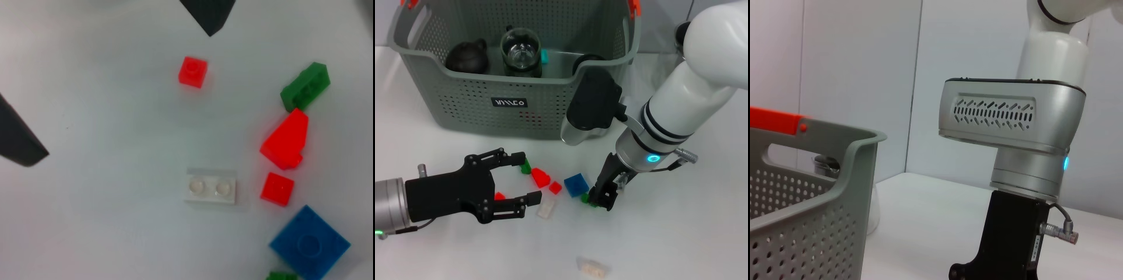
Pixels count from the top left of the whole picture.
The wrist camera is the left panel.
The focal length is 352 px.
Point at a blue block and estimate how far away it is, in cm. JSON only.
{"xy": [309, 244], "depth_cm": 19.8}
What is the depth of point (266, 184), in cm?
21.0
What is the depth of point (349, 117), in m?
0.23
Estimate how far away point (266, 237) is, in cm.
20.8
